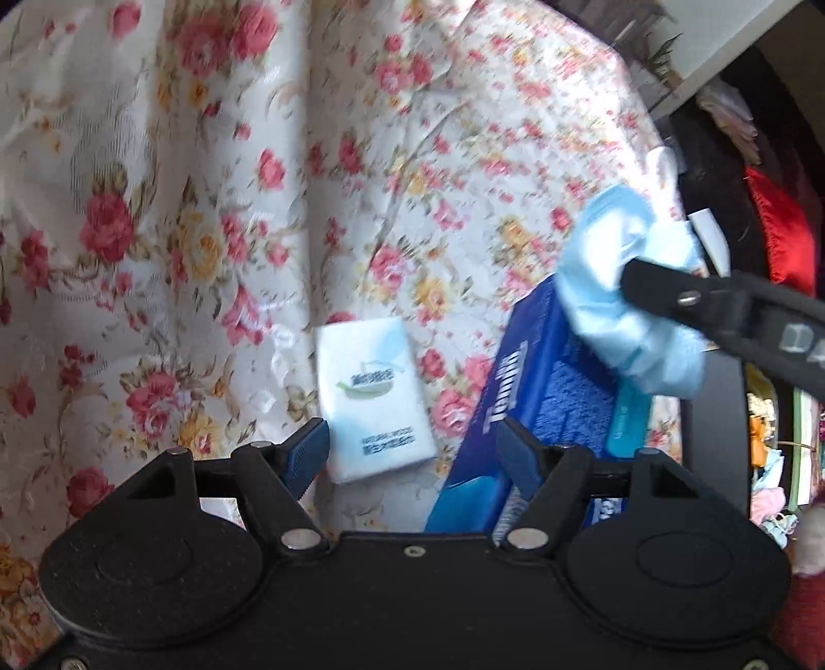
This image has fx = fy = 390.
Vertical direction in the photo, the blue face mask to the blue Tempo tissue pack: down.
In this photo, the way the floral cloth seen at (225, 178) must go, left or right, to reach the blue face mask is right.
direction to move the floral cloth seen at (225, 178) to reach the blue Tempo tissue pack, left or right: right
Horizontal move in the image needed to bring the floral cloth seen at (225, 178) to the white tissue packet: right.
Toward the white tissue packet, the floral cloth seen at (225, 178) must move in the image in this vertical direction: down.
